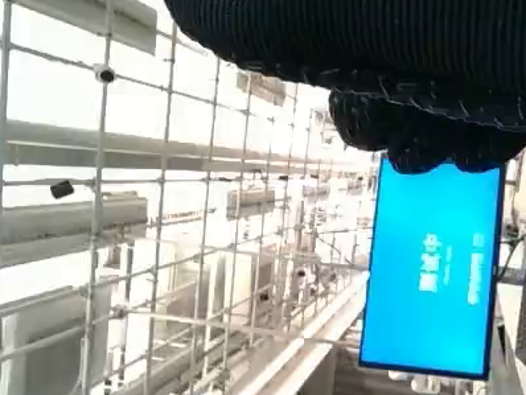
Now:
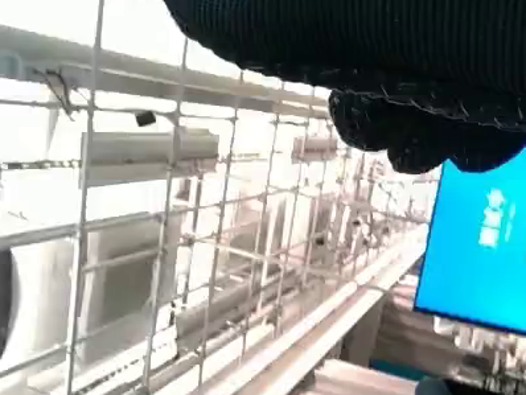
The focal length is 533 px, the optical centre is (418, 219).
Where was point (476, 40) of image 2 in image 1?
on the gripper
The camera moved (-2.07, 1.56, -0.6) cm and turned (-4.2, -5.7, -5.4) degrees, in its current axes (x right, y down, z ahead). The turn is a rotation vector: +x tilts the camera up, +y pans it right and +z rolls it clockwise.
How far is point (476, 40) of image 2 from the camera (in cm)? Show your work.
In image 1: it moves with the camera, so can't triangulate
Depth by eye ≈ 5.6 cm
